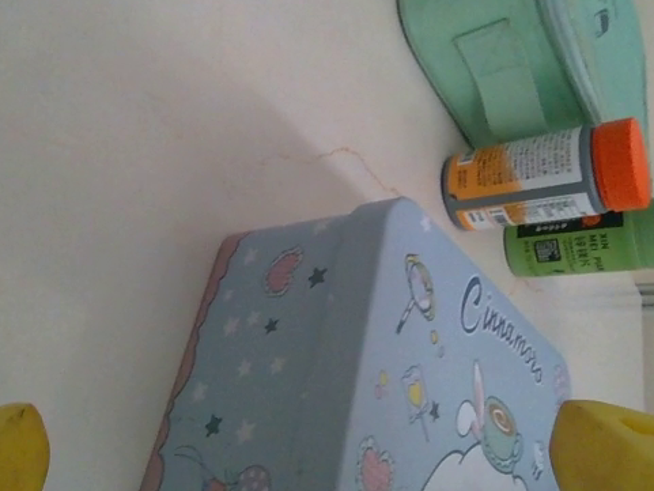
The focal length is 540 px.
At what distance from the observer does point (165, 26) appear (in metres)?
0.190

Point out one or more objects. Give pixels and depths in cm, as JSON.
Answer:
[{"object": "tin", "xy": [397, 423], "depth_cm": 14.4}]

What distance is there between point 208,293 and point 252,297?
24mm

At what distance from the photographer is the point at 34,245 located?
0.479ft

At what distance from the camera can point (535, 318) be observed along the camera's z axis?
0.463 m

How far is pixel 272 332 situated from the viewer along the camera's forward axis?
0.161 m

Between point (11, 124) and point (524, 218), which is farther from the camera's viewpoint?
point (524, 218)

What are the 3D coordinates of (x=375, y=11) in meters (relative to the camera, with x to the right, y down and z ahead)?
(0.029, -0.138, 0.313)

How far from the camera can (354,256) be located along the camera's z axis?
154mm

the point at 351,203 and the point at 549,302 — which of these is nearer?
the point at 351,203

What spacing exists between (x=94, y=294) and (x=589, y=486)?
0.135m

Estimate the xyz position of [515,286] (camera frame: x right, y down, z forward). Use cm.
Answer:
(15.1, 3.2, 44.0)

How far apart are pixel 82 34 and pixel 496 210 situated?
0.837 feet

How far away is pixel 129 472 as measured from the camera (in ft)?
0.533

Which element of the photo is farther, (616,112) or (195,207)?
(616,112)

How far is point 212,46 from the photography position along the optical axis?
0.208m

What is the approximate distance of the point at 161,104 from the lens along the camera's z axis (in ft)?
0.608

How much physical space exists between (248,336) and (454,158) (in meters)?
0.232
